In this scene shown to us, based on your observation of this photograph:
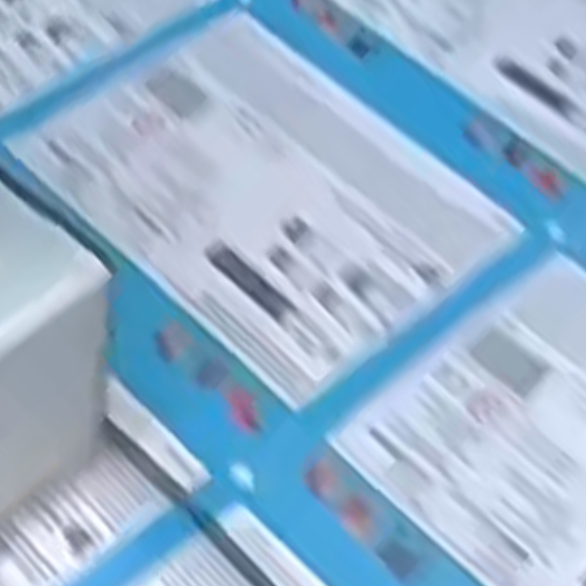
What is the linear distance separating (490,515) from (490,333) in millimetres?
62

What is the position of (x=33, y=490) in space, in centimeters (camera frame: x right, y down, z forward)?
(-6.8, 5.2, 39.7)

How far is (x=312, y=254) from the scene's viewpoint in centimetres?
46.8

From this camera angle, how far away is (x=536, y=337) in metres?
0.457

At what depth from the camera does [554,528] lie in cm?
41.7

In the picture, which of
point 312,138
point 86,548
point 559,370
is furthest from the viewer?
point 312,138

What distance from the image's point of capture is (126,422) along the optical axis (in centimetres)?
41.5

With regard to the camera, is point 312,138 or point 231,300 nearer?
point 231,300

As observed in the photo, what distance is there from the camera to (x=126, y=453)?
0.409 metres

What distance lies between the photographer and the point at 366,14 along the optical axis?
1.798ft

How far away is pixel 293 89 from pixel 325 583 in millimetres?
187

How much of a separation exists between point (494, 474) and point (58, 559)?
12.2 centimetres

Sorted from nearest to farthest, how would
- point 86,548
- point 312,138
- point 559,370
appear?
1. point 86,548
2. point 559,370
3. point 312,138

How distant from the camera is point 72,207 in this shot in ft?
1.531

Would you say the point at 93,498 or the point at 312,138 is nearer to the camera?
the point at 93,498

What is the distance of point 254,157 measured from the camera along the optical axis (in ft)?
1.610

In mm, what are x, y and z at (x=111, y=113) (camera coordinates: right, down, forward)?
(-61, -60, 496)

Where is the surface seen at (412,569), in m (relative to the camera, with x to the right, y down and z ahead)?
(0.031, 0.073, 0.407)

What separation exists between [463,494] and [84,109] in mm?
181

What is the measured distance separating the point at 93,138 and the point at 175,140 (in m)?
0.027

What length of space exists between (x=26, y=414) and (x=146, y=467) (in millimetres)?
36

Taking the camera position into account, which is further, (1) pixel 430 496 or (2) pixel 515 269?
(2) pixel 515 269

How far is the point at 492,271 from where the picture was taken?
470mm
